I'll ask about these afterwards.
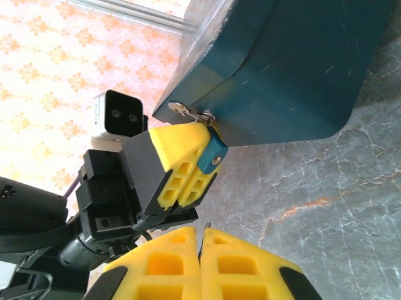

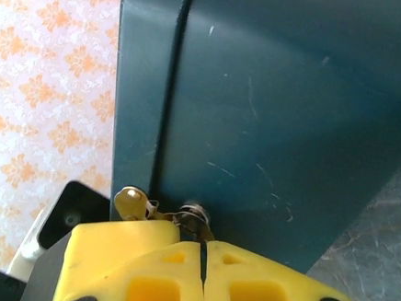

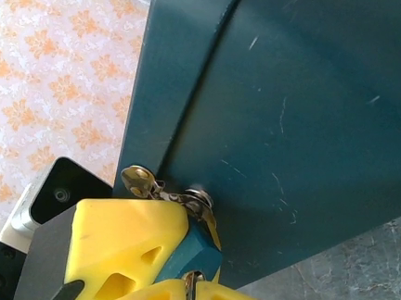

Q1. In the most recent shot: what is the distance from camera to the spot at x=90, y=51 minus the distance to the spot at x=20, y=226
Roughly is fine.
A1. about 0.55m

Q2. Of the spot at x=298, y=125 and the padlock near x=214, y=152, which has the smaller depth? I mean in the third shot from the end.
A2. the spot at x=298, y=125

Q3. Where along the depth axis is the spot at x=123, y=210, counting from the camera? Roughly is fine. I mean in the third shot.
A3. about 0.12m

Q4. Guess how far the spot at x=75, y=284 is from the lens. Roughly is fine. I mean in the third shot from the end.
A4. about 0.24m

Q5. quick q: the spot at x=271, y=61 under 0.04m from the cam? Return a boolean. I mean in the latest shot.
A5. false

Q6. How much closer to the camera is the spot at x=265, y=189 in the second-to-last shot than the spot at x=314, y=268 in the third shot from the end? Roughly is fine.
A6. 0.06m

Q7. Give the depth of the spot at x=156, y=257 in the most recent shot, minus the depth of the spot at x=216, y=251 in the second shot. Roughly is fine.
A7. 0.02m

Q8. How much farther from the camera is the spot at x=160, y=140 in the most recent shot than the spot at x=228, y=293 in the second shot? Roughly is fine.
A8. 0.04m

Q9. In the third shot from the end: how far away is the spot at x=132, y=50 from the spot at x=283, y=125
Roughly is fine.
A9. about 0.75m

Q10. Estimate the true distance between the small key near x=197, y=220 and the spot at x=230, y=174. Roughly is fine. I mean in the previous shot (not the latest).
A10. about 0.02m

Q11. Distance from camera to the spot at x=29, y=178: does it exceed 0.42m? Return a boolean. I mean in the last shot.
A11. true

